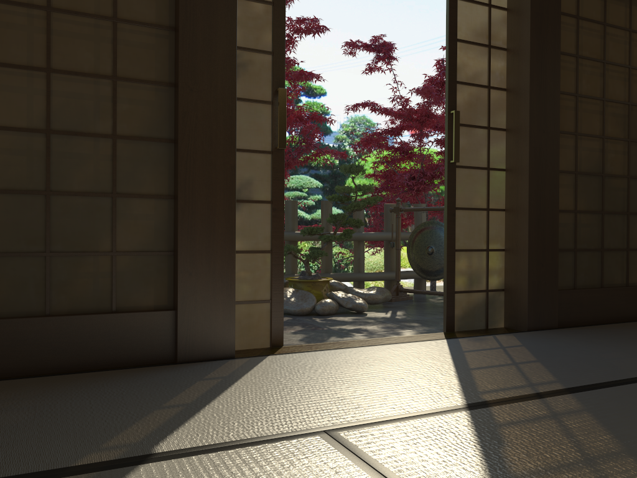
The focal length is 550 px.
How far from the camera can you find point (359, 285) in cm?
596

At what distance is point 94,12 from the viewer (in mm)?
2324

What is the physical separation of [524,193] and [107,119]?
2339mm

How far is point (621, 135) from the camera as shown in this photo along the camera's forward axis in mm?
3746

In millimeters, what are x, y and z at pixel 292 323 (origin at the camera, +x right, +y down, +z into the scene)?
(-198, 635, 4127)

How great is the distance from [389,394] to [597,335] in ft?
5.89

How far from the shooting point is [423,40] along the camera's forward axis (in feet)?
32.5

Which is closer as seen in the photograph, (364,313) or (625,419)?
(625,419)

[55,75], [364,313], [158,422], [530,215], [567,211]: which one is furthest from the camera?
[364,313]

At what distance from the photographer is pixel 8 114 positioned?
219cm

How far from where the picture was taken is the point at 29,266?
2.23 metres

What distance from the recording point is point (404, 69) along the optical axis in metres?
9.88

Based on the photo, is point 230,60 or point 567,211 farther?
point 567,211

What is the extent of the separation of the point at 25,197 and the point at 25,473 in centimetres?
129

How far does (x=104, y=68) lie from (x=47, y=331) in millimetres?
1115

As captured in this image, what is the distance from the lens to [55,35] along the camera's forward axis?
226 centimetres

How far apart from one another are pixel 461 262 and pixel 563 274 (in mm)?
743

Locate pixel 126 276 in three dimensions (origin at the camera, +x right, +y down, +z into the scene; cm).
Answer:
(-83, 16, 239)

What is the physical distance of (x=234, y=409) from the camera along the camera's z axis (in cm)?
176

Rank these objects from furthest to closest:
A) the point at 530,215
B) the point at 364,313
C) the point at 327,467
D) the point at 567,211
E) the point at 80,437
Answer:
the point at 364,313
the point at 567,211
the point at 530,215
the point at 80,437
the point at 327,467

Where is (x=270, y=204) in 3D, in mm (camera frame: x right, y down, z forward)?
(-243, -174, 2785)

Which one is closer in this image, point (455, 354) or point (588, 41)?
point (455, 354)

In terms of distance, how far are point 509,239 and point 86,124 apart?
246 centimetres
